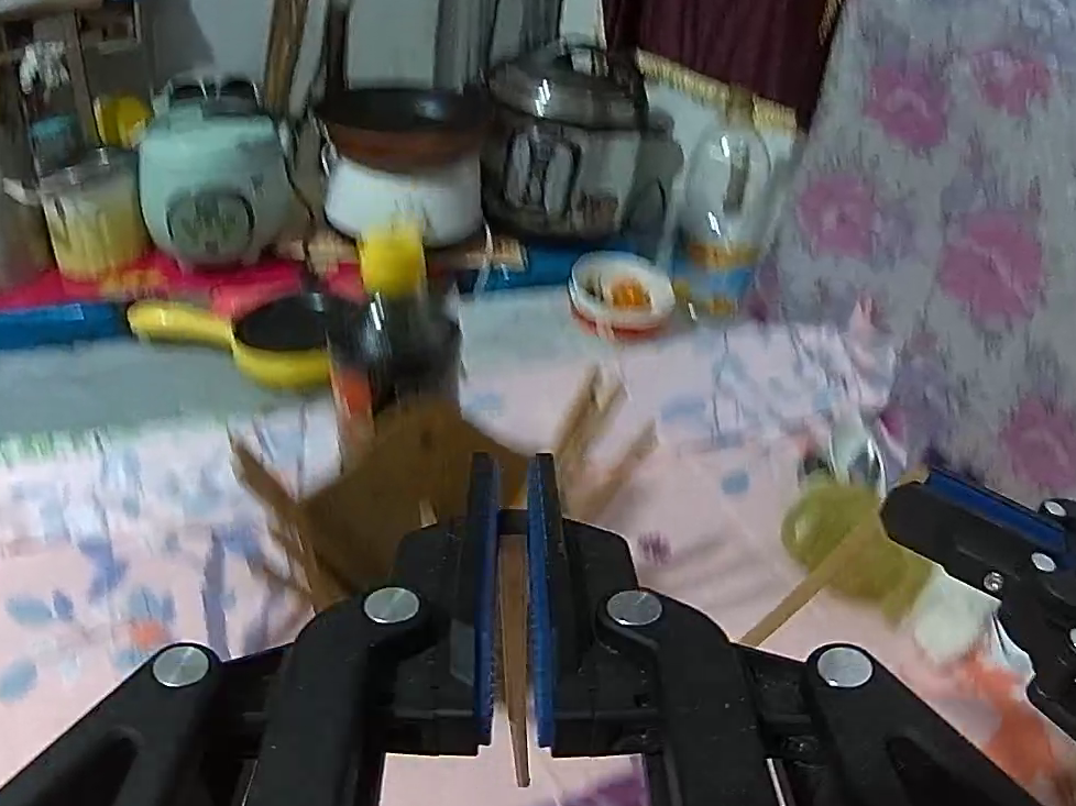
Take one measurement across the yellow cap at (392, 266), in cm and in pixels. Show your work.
True size ≈ 3.8 cm
Opposite edges: (386, 225), (397, 297)
Size in pixels = √((397 - 386)² + (297 - 225)²) = 73 px
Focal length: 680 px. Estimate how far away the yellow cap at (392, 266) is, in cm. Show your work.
Depth = focal length · true size / size in pixels = 680 · 3.8 / 73 = 35.4 cm
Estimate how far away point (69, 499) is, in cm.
46.3
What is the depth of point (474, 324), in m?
0.802
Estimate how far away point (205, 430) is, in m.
0.564
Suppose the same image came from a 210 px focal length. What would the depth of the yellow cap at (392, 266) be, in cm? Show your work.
Depth = focal length · true size / size in pixels = 210 · 3.8 / 73 = 10.9 cm
